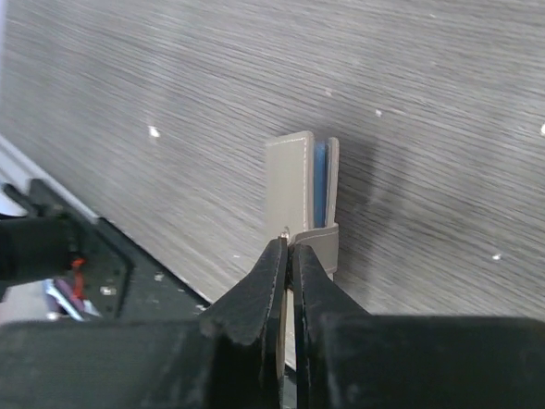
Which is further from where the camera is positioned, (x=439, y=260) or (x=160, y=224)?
(x=160, y=224)

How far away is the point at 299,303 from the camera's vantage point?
88 mm

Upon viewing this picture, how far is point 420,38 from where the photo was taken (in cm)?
19.8

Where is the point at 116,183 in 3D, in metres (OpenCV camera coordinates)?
(-0.143, -0.019, 0.376)

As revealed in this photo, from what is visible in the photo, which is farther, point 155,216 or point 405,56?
point 155,216

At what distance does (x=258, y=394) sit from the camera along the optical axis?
5.7 centimetres

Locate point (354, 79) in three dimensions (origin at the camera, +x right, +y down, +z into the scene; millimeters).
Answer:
(46, -70, 222)

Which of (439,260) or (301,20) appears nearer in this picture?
(439,260)

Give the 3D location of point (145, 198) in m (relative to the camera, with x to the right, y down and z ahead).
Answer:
(-0.108, -0.005, 0.350)

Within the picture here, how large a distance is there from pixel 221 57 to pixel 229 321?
0.242 m

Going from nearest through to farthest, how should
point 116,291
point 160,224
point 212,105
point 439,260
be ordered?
point 439,260, point 212,105, point 160,224, point 116,291

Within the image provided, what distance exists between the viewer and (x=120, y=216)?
1.231 ft

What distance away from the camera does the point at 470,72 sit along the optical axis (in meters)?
0.185

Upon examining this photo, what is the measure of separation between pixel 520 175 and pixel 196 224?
0.221 metres

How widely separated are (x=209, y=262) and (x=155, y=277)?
0.067 m

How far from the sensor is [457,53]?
188mm

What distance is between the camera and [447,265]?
19.7cm

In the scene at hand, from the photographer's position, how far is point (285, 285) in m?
0.110

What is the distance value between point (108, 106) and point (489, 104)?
319mm

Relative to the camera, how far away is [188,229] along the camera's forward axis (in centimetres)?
31.8

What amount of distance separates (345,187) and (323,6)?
0.347ft

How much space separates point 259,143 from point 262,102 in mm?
27

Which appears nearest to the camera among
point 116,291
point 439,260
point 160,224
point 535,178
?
point 535,178
